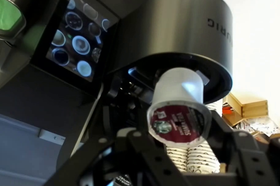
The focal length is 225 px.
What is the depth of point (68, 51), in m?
0.241
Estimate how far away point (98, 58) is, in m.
0.267
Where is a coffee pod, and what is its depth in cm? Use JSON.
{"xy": [177, 90], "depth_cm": 16.1}
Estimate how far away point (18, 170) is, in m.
0.509
